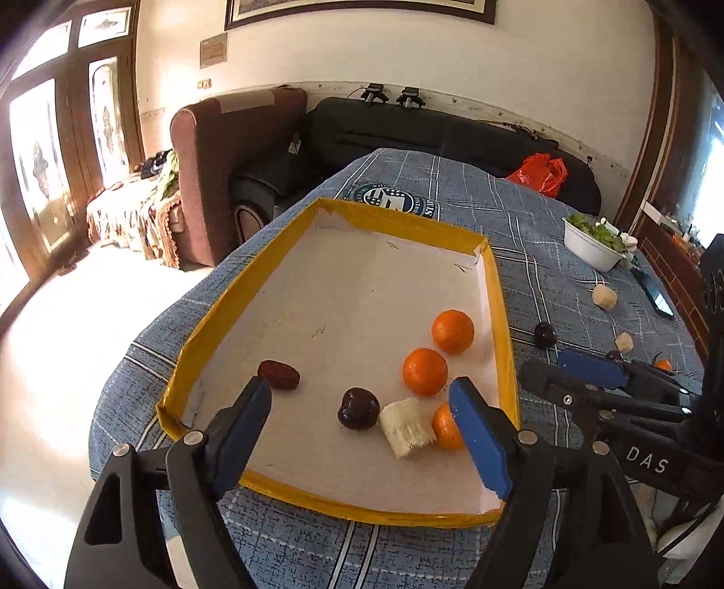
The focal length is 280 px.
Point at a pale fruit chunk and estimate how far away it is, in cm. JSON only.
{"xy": [406, 426], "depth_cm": 15.8}
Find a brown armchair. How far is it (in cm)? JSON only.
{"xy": [235, 149], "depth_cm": 111.7}
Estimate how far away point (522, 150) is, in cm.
119.7
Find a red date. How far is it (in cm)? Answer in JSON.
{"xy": [279, 374], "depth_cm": 18.8}
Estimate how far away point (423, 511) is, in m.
0.138
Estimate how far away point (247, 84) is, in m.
1.483
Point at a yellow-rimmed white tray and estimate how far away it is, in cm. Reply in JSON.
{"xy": [397, 222], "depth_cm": 34.4}
